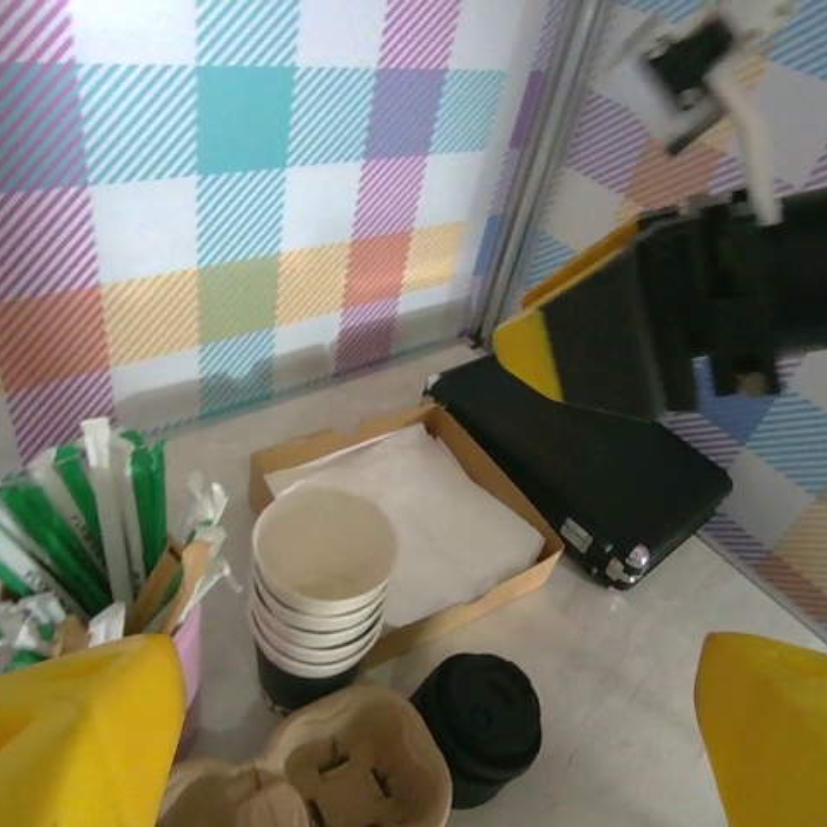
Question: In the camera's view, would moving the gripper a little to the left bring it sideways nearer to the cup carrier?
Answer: yes

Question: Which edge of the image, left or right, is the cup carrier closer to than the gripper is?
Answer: left

